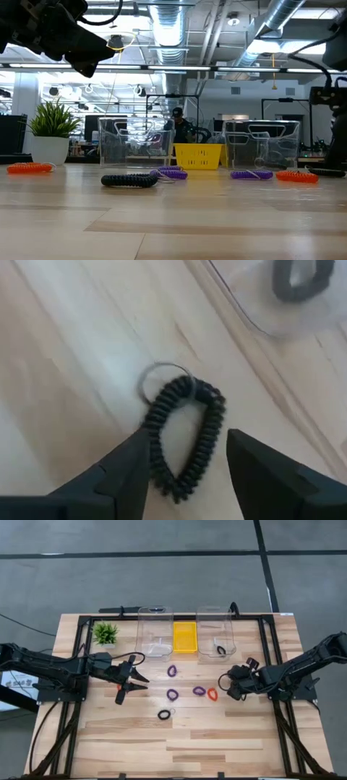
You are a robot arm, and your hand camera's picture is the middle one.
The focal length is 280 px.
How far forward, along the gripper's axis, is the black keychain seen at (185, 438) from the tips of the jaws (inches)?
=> Roughly 0.6 in
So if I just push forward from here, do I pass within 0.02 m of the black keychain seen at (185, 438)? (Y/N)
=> Y
